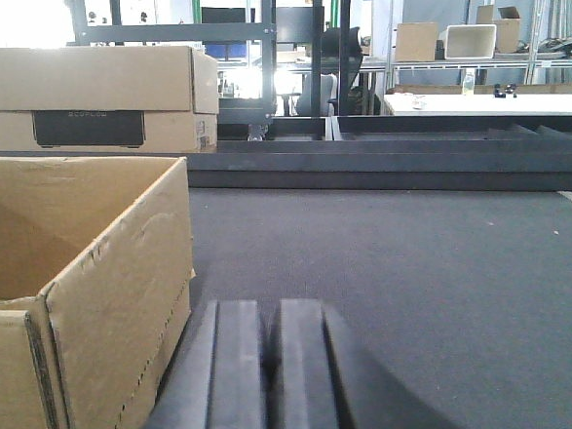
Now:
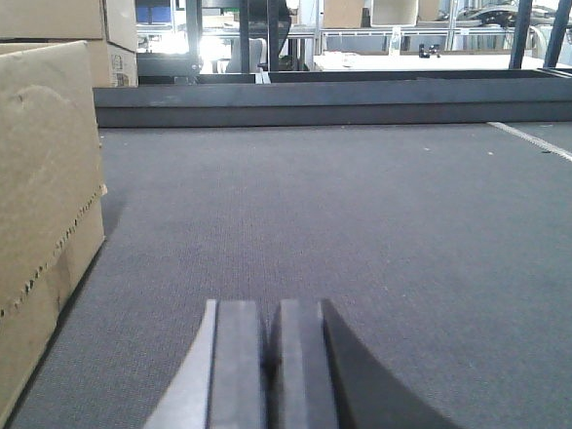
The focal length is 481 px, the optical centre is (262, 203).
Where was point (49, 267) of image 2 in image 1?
[153, 358]
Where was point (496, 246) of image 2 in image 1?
[549, 347]
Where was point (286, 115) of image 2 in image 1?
[353, 179]
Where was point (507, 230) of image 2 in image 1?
[562, 329]
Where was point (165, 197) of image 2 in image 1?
[241, 269]
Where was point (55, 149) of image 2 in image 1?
[161, 260]
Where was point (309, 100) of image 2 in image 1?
[375, 167]
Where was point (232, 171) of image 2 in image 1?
[301, 241]
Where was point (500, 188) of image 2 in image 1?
[561, 277]
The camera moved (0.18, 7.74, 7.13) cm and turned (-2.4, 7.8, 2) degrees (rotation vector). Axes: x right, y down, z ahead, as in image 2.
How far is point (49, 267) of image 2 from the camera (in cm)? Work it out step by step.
In image 1: (153, 358)
Lens distortion: small
Without the rotation = (153, 358) rotated by (2.4, -7.8, -2) degrees = (89, 347)
Parallax in y = 347 - 267 = 80 px
Pixels from centre = 347 - 203 = 144 px
Depth = (focal length · move down - pixels from centre · move ahead) / parallax = (481 · 7.74 - 144 · 7.13) / 80 = (3722.94 - 1026.72) / 80 = 2696.22 / 80 = 33.7 cm
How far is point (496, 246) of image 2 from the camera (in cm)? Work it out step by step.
In image 1: (549, 347)
Lens distortion: small
Without the rotation = (549, 347) rotated by (2.4, -7.8, -2) degrees = (468, 308)
Parallax in y = 308 - 246 = 62 px
Pixels from centre = 308 - 203 = 105 px
Depth = (focal length · move down - pixels from centre · move ahead) / parallax = (481 · 7.74 - 105 · 7.13) / 62 = (3722.94 - 748.65) / 62 = 2974.29 / 62 = 48.0 cm
